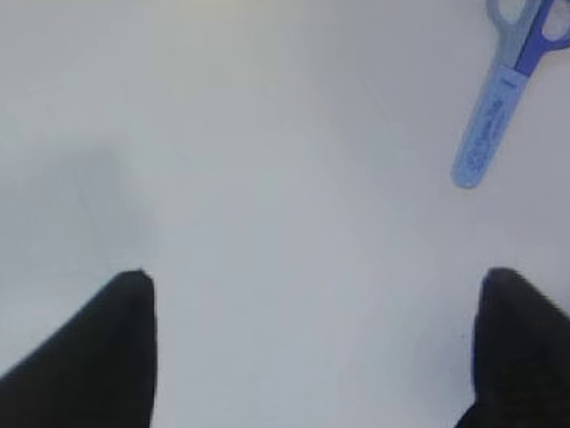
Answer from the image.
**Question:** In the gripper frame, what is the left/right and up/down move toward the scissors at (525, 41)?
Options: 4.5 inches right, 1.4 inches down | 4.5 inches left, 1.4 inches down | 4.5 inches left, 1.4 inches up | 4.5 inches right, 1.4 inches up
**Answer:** 4.5 inches right, 1.4 inches down

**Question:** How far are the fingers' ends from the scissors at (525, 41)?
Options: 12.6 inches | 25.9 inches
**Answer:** 12.6 inches

